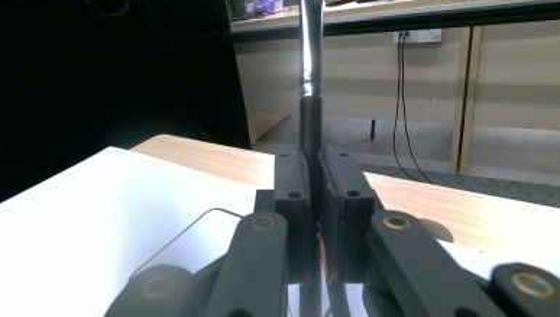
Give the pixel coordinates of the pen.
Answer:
(310, 47)

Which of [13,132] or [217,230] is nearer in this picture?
[217,230]

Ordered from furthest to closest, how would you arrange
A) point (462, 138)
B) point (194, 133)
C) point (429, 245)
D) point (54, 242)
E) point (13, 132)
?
1. point (194, 133)
2. point (462, 138)
3. point (13, 132)
4. point (54, 242)
5. point (429, 245)

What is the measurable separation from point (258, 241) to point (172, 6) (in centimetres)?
149.5

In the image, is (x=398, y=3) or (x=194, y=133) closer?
(x=398, y=3)

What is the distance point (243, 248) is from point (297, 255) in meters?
0.02

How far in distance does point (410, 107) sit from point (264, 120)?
99.0 centimetres

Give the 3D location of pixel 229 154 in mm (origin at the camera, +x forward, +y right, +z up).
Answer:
(521, -83, 7)

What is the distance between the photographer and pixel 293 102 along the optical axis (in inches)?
65.43

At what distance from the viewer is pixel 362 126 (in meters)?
1.97

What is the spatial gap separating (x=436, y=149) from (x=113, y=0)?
5.225ft

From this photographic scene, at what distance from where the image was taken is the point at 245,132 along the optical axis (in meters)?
1.45

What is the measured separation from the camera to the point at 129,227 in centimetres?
35.7

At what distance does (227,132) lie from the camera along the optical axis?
149.6 centimetres

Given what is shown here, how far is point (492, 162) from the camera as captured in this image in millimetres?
1392

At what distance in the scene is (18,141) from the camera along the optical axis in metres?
1.07

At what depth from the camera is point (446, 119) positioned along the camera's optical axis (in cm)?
129.0

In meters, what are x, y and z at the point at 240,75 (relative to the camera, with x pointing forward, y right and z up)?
(1.757, -0.218, 0.462)
